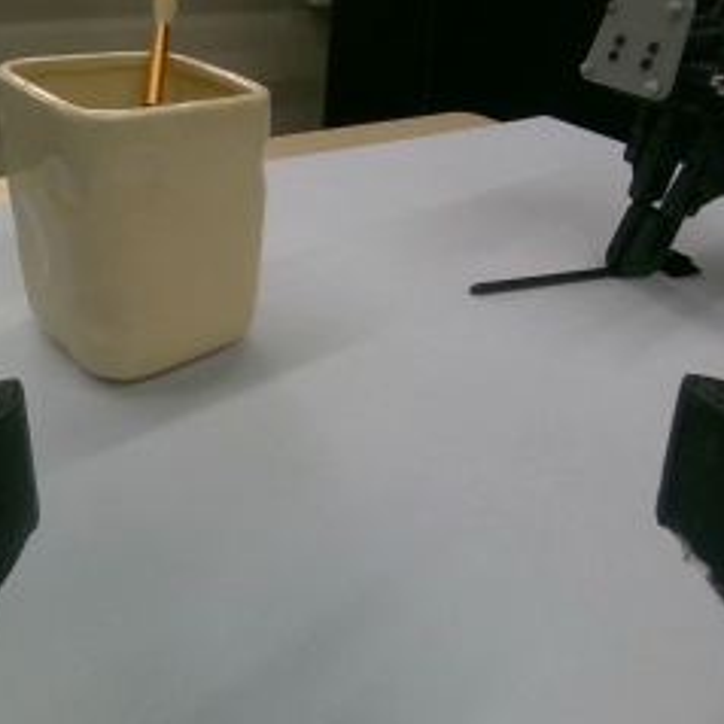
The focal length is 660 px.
(1) how wide the cup near x=135, y=208 is? Tell me briefly.
Solution: Around 3.9 inches, I'd say.
(2) Can you tell how far the cup near x=135, y=208 is from the camera? Tell me briefly.
Solution: Looks like 8.8 inches.
